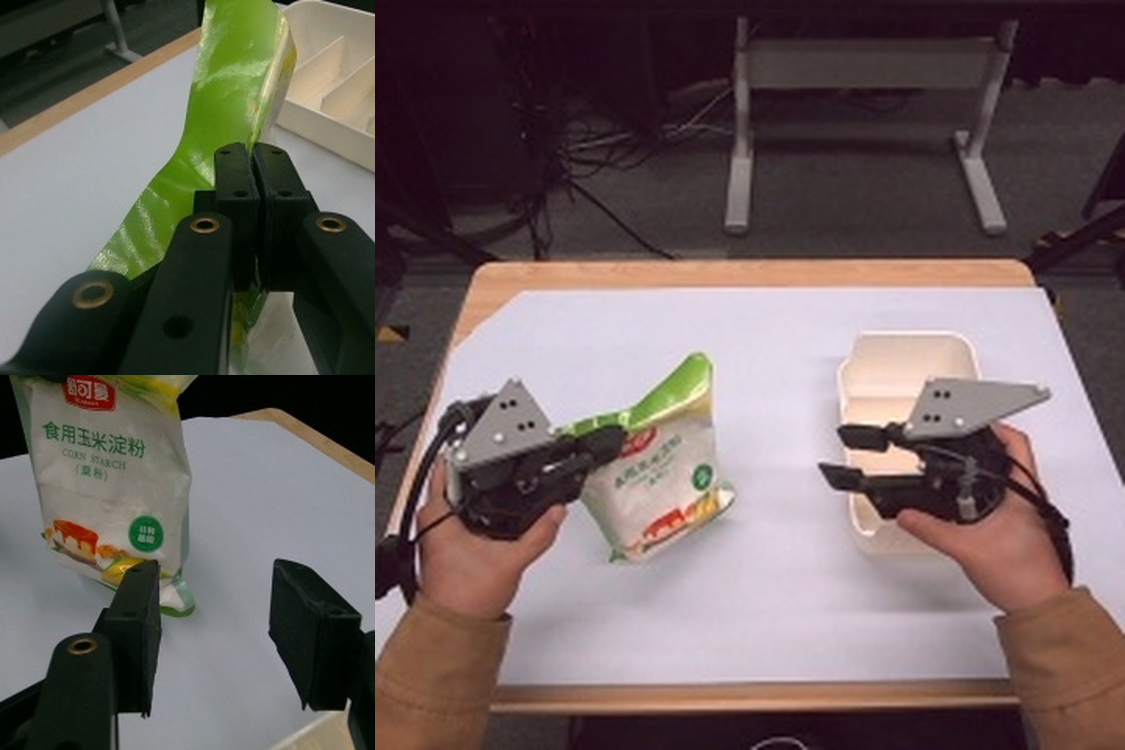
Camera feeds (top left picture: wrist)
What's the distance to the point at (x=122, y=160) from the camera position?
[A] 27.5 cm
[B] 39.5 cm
[B]
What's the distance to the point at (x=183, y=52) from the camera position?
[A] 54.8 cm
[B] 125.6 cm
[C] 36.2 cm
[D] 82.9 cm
[A]
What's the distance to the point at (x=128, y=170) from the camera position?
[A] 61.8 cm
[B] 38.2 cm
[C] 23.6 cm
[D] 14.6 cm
[B]
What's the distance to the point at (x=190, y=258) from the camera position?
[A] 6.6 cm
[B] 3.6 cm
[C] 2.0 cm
[A]
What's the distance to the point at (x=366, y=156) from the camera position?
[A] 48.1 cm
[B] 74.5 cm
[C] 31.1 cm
[C]
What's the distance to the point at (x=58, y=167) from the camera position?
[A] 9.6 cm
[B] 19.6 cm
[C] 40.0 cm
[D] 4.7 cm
[C]
